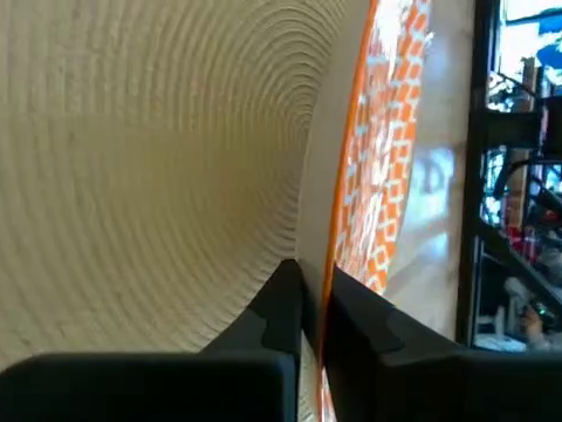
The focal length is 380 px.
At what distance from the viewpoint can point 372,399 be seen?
0.197 feet

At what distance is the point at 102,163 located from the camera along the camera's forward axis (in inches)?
5.32

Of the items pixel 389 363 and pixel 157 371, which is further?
pixel 389 363

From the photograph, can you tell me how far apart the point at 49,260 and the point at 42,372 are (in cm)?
10.3

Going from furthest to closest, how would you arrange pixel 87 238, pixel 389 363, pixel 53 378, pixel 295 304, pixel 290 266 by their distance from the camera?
pixel 87 238
pixel 290 266
pixel 295 304
pixel 389 363
pixel 53 378

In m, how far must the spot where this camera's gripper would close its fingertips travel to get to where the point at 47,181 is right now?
0.09

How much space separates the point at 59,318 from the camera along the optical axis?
0.12 meters

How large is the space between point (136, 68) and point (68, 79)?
0.087ft

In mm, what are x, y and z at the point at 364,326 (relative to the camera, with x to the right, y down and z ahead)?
(15, 20, 67)

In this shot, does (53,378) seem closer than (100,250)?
Yes

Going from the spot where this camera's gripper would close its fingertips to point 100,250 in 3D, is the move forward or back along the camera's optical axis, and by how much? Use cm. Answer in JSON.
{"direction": "forward", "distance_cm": 2.5}

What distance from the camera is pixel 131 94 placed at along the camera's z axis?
142 mm

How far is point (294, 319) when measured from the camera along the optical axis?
6.9 cm

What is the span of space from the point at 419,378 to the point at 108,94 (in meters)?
0.14

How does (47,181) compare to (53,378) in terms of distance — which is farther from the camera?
(47,181)

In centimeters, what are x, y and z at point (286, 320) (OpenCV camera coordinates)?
(0.1, 2.0, 6.8)

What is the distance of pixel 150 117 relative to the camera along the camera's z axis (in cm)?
14.8

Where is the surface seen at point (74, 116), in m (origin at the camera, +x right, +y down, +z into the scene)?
(-0.069, -0.032, 0.126)

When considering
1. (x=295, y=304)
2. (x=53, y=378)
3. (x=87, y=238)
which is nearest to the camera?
(x=53, y=378)

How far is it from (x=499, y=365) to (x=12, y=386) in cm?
4.4

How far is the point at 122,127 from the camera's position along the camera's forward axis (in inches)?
5.50

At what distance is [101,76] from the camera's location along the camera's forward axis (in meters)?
0.13

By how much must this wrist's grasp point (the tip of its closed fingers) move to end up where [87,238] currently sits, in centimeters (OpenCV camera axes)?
(-7.7, -1.0, 2.1)

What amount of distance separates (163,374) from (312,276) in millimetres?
59

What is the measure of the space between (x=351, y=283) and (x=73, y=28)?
120 millimetres

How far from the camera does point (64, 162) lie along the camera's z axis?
0.12 meters
